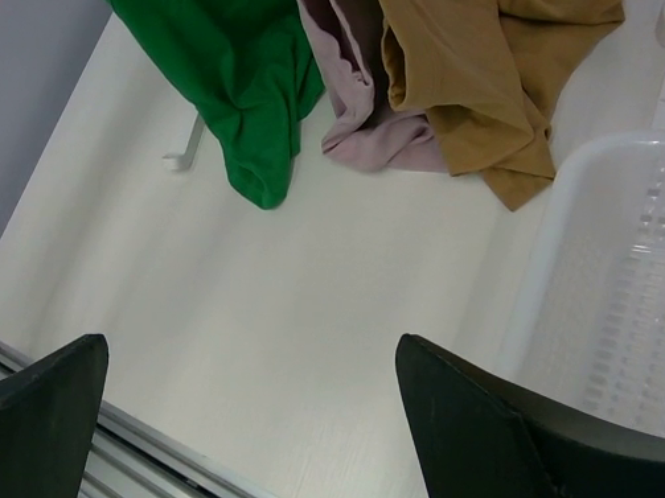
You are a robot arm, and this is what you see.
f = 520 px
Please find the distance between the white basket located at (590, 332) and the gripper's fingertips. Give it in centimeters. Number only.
34.2
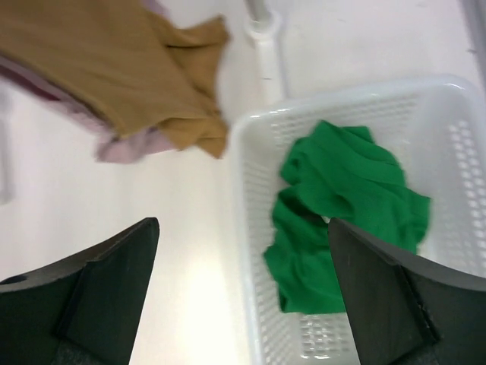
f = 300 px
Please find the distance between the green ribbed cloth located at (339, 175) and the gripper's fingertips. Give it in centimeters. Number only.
21.5
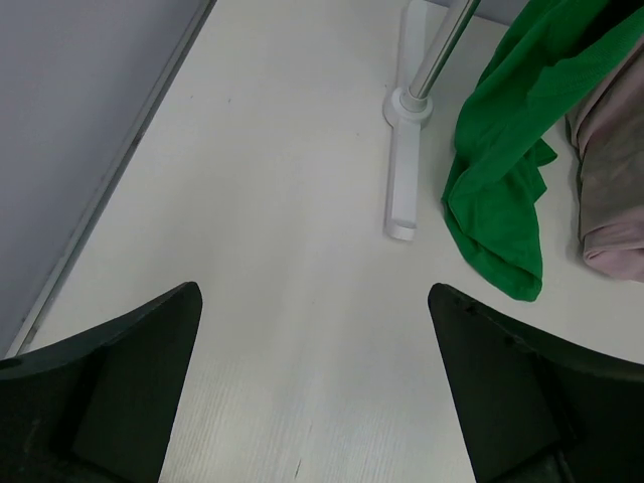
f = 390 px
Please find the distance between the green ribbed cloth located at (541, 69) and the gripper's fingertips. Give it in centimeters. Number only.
27.8
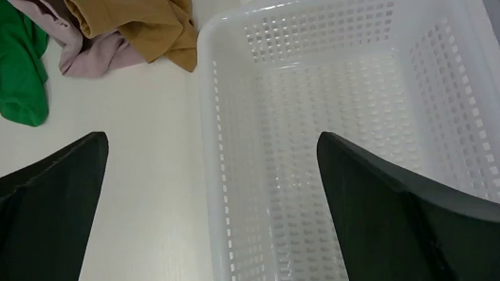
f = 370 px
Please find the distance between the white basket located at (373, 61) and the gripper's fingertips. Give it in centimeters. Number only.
36.8
